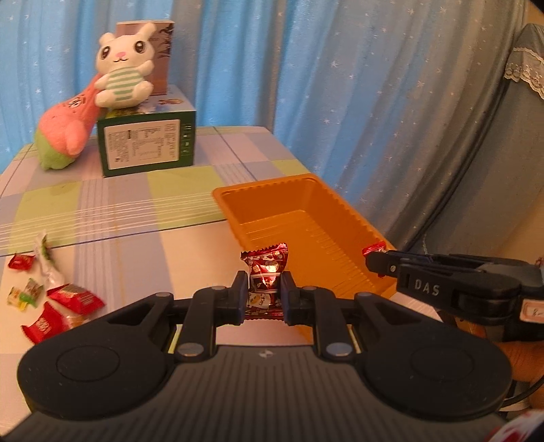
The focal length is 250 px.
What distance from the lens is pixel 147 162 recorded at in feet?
1.568

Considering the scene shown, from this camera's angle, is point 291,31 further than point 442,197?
No

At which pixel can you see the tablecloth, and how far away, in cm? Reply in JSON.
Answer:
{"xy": [135, 211], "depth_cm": 39.8}

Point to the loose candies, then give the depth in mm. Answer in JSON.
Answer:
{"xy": [64, 299], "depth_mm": 222}

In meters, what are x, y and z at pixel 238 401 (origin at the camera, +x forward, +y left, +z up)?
(0.043, 0.006, -0.039)

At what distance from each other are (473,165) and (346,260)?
1011 millimetres

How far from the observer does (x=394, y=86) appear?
791mm

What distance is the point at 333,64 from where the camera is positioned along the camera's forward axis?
0.726m

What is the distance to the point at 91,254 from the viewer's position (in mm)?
313

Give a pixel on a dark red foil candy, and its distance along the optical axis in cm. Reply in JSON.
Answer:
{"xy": [266, 272], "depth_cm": 14.7}

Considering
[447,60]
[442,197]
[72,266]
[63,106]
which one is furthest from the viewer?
[442,197]

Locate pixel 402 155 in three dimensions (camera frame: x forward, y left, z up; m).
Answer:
(0.997, -0.611, 0.267)

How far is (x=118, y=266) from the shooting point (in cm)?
31.4

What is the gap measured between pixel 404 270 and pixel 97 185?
0.516m

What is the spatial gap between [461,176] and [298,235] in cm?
109.1

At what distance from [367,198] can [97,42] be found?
1302mm

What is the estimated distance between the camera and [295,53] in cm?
69.0

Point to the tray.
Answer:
(234,218)

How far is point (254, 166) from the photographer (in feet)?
1.931

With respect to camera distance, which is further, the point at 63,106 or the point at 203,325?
the point at 63,106

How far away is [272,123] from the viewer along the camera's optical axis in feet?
2.587
